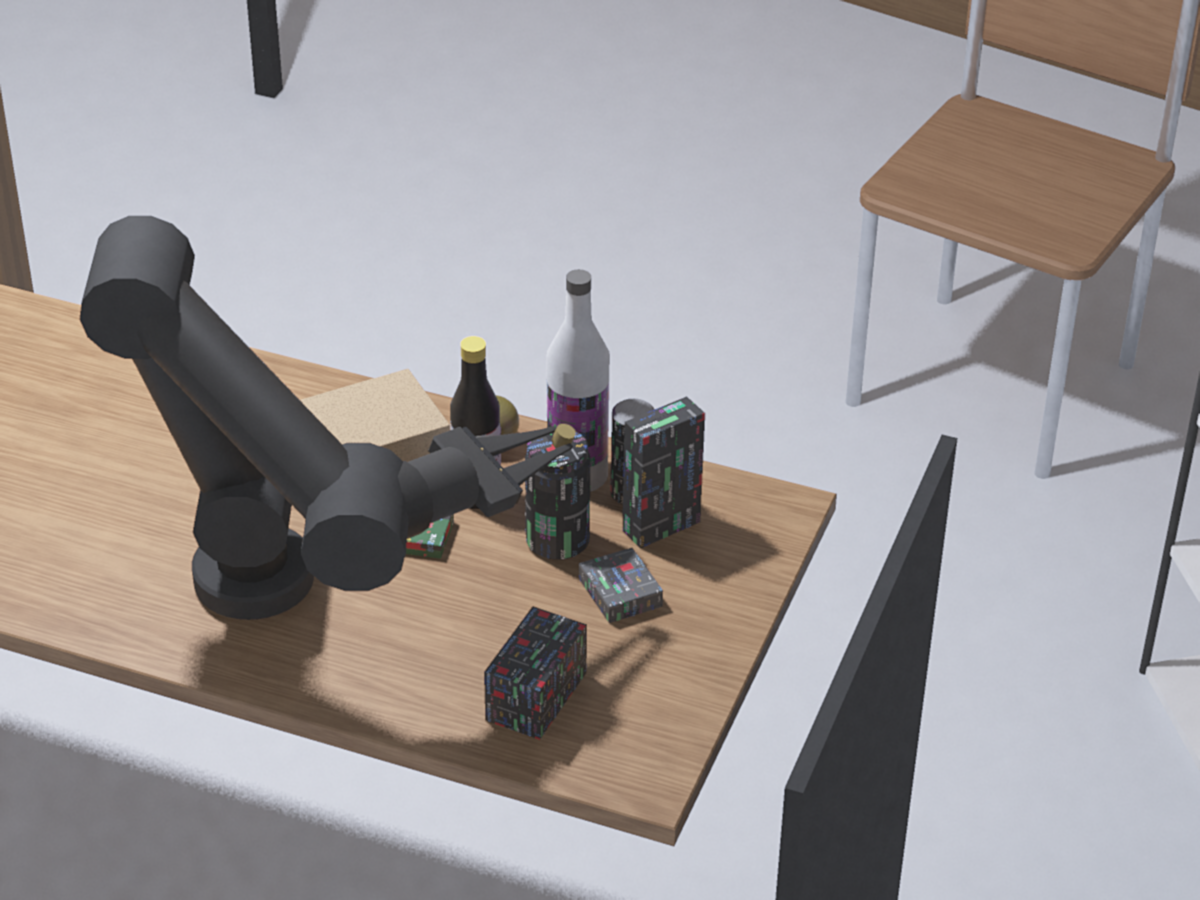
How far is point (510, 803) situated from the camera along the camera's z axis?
3.885 m

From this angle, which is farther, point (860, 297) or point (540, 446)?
point (860, 297)

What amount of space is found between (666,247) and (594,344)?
206.3 centimetres

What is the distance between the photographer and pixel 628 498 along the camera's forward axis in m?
3.021

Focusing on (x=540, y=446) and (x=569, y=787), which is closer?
(x=569, y=787)

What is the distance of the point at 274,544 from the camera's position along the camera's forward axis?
2.878 meters

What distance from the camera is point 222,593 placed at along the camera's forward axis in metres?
2.924

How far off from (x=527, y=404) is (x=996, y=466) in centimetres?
85.9

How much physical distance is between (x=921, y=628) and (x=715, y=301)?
1864mm

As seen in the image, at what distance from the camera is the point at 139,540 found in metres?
3.046

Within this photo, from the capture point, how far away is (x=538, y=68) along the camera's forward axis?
5567mm

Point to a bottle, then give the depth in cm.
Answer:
(581, 376), 300.6 cm

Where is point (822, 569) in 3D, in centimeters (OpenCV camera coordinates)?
(37.9, 20.4, 430.6)

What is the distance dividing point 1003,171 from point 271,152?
5.405 ft

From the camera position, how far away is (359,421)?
3.097 metres

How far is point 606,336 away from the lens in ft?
15.783

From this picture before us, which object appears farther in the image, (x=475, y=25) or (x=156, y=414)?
(x=475, y=25)

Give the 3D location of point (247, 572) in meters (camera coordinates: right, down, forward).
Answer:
(-0.408, 0.142, 2.929)
